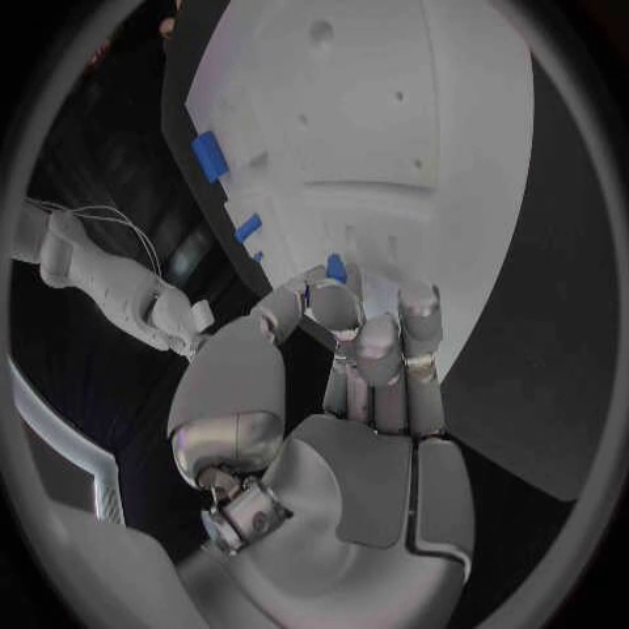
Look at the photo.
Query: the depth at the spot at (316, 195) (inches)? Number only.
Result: 5.6
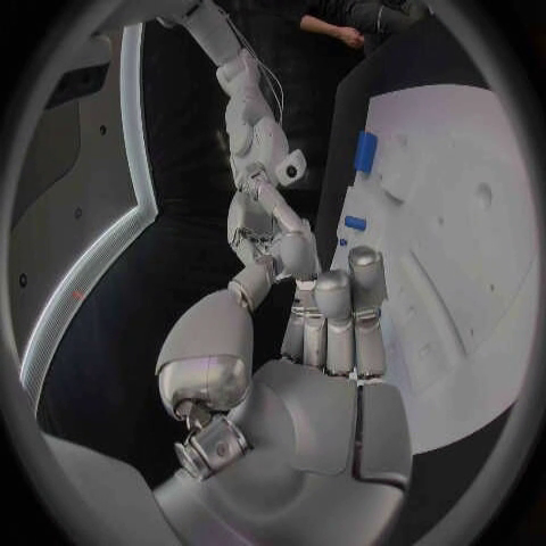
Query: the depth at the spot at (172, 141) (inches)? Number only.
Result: 41.6
